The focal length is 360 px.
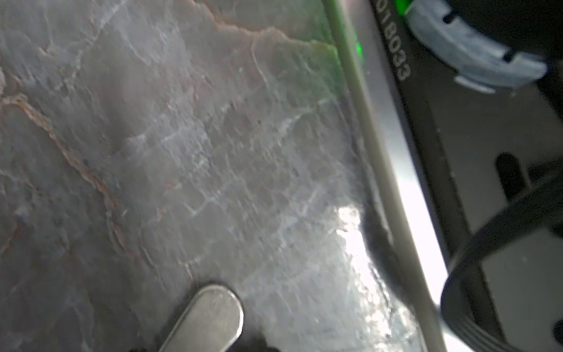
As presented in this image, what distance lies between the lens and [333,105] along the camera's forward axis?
112 mm

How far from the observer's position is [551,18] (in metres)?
0.092

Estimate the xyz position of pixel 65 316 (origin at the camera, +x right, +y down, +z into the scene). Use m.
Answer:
(-0.062, 0.038, 0.092)

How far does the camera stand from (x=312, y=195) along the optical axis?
0.354 ft

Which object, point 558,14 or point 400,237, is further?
point 400,237

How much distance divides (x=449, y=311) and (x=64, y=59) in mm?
124

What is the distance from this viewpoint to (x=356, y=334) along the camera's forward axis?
106 millimetres

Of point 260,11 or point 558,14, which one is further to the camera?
point 260,11

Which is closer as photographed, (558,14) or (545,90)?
(558,14)

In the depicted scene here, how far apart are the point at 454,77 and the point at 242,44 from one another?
5.9cm

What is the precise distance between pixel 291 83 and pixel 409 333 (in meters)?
0.073

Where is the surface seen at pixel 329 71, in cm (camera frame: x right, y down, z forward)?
(1.3, -3.0, 11.3)

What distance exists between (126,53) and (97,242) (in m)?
0.056

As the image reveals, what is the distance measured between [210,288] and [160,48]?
0.070 m

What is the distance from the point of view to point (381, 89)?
0.372 feet

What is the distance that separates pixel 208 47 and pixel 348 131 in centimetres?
4.8

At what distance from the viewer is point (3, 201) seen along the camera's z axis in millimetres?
92

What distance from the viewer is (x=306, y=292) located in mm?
105

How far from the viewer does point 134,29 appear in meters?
0.105

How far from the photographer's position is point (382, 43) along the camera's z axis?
0.115 meters

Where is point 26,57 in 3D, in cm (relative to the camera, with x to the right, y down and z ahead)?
(-8.1, -3.6, 9.8)
